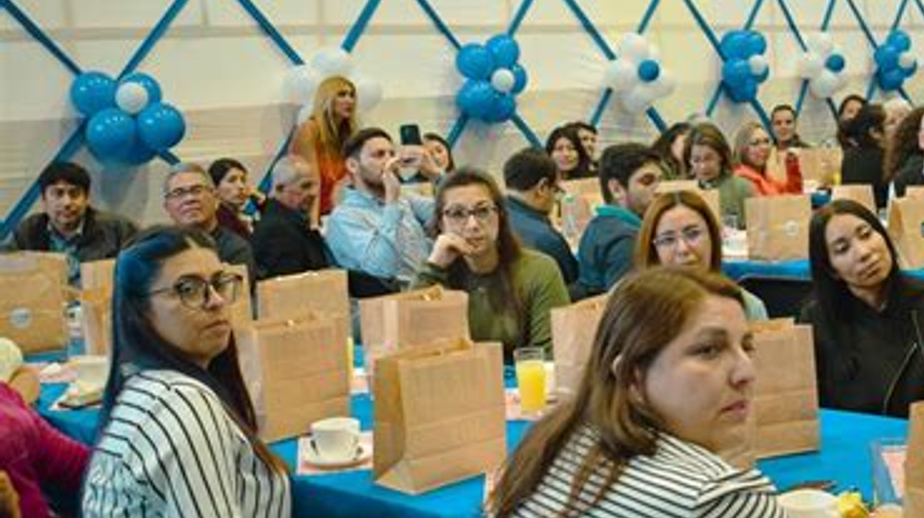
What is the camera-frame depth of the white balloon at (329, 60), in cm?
812.5
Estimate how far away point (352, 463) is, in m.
2.771
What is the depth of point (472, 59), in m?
9.008
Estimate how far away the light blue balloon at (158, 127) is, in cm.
710.2
